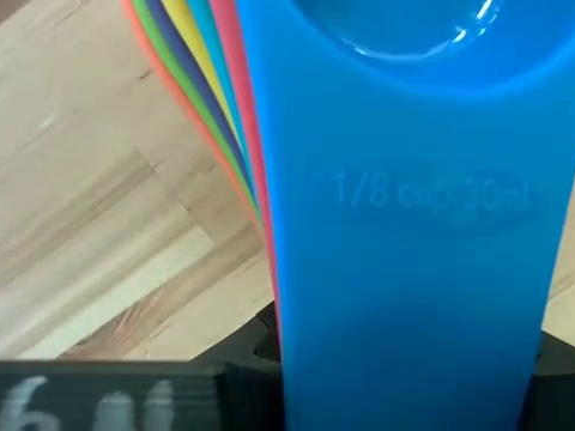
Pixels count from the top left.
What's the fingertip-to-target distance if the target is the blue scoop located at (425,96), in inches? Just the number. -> 2.9
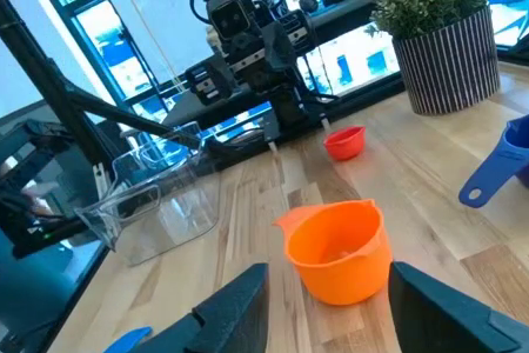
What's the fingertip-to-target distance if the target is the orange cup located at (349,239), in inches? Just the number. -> 9.6
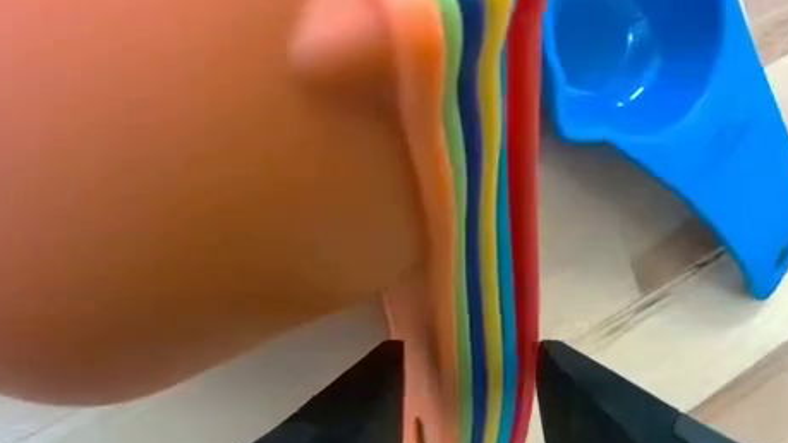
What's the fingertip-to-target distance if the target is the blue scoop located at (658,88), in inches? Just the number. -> 3.3
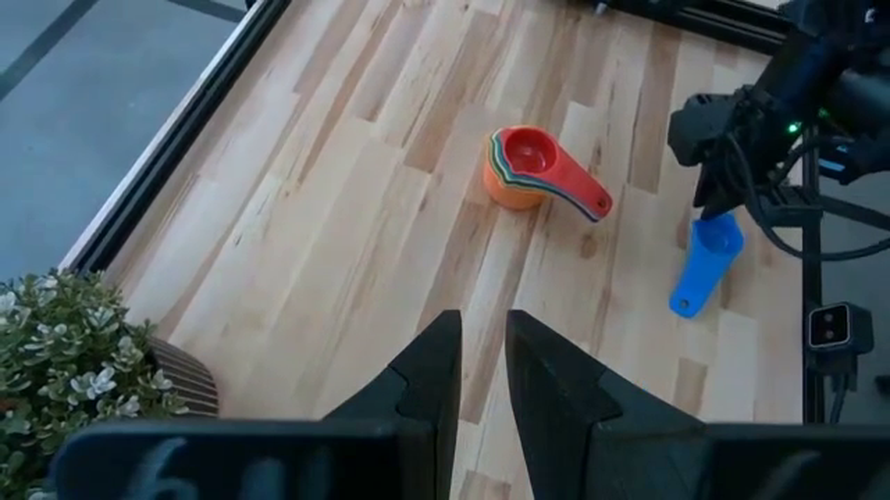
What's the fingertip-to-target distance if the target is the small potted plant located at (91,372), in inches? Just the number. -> 9.9
